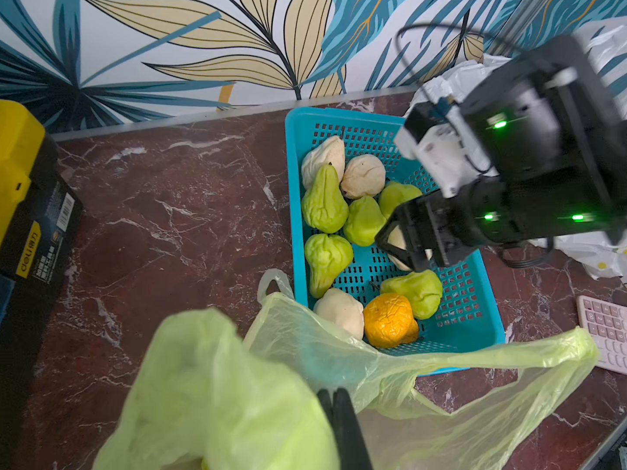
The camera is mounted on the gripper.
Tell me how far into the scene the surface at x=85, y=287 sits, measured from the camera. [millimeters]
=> Looks like 383mm.
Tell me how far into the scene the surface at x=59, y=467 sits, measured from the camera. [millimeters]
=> Looks like 314mm.
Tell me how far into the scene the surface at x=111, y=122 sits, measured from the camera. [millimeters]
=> Looks like 498mm.
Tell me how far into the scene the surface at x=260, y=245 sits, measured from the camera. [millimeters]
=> Looks like 452mm.
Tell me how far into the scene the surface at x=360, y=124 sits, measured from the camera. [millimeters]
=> Looks like 464mm.
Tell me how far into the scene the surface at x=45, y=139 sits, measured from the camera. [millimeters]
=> Looks like 313mm.
